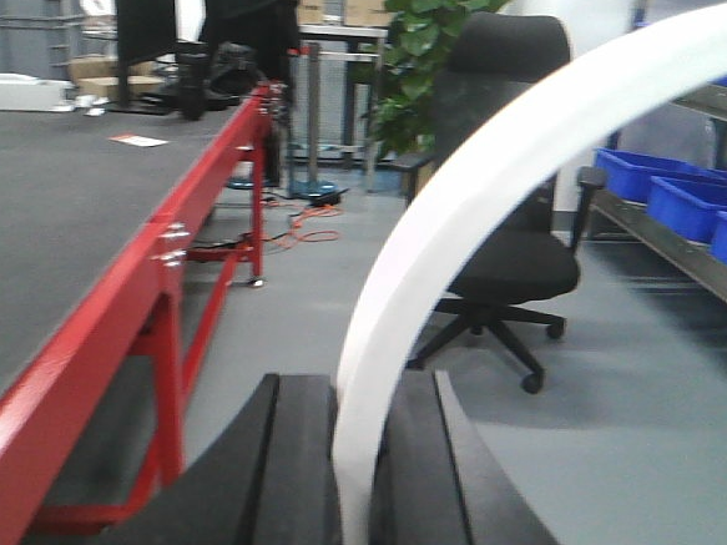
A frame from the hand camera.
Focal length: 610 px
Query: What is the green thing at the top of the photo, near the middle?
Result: It is a leafy plant.
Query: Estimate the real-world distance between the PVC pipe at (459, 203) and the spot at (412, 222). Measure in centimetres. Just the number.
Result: 1.1
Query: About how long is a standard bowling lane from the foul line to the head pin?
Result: About 18 metres (60 feet)
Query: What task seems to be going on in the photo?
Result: The gripper seems to be holding or moving a curved white tube-like object.
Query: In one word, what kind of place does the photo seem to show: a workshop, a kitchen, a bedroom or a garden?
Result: Workshop
